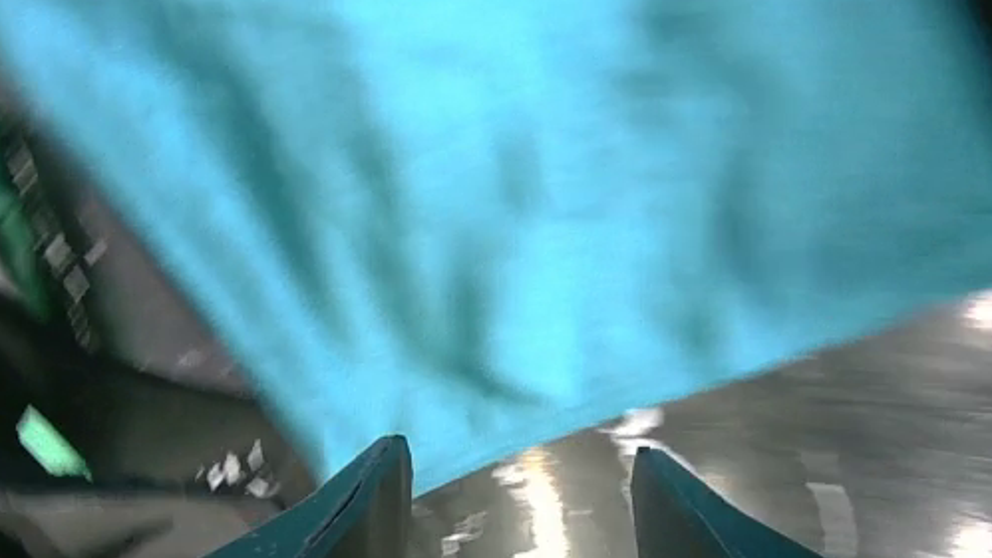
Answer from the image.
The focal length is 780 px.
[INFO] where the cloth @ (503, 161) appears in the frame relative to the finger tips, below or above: Above.
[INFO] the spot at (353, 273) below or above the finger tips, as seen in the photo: Above.
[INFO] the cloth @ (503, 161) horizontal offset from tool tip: Left 0.1 inches.
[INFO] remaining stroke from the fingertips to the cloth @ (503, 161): 3.3 inches.
